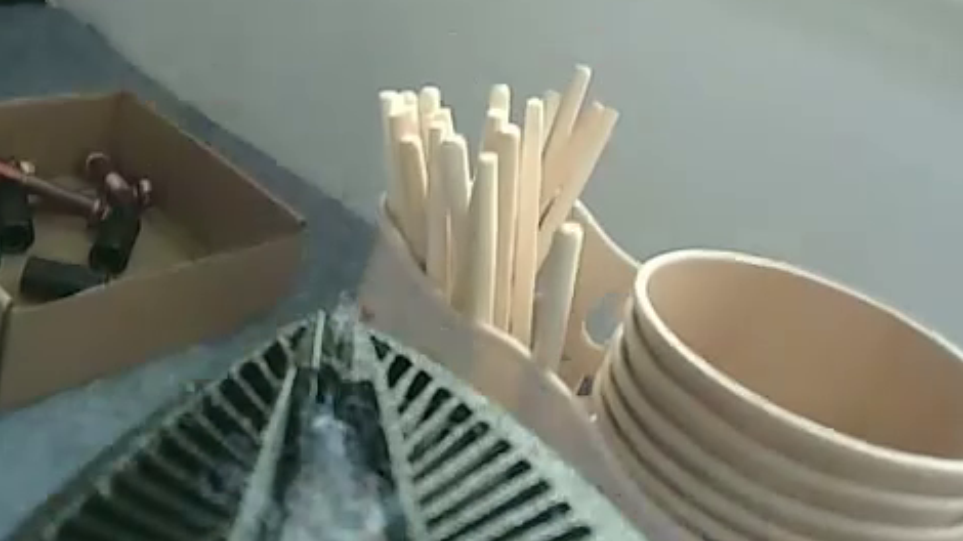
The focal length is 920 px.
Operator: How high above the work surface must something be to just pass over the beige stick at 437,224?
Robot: 17.6 cm
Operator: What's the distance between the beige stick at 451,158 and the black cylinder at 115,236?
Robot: 26.6 cm
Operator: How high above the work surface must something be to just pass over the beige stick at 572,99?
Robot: 19.1 cm
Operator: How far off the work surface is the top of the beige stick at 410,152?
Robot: 17.6 cm
